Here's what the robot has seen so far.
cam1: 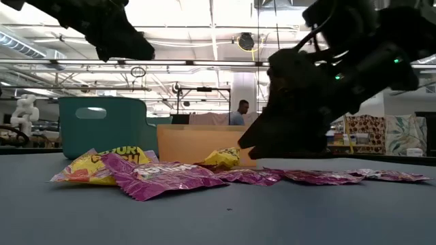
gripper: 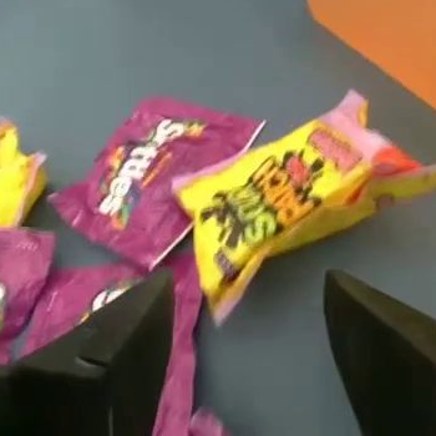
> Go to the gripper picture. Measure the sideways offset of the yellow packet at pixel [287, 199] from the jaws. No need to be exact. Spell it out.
One centimetre right
